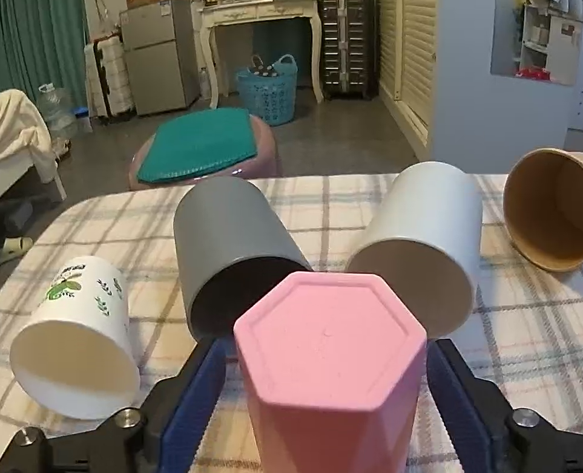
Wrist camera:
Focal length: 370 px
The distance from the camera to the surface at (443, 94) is 117 cm.
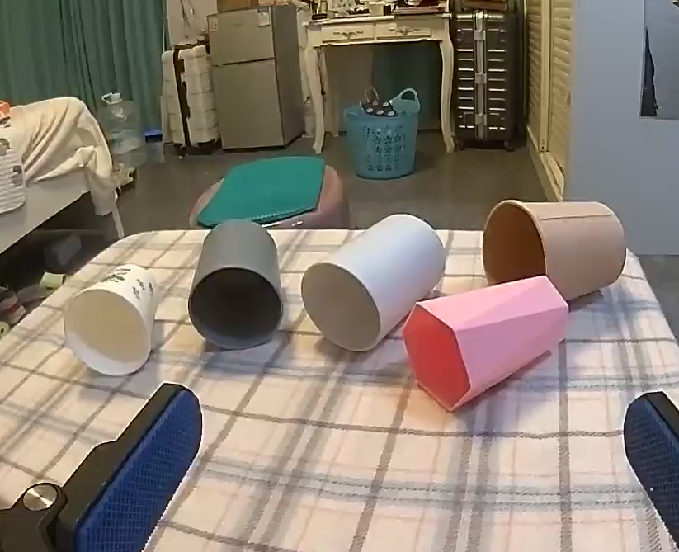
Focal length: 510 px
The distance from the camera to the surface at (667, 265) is 134 cm.
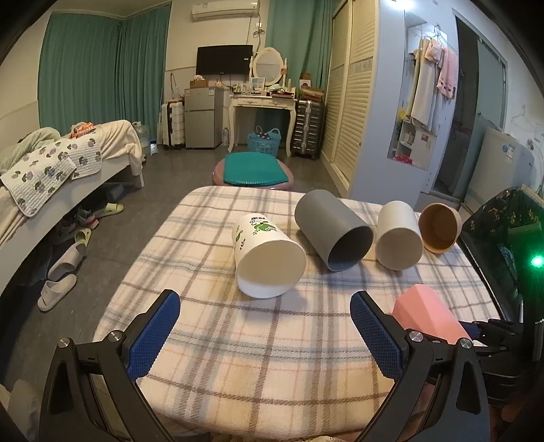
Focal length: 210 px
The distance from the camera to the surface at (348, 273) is 25 cm.
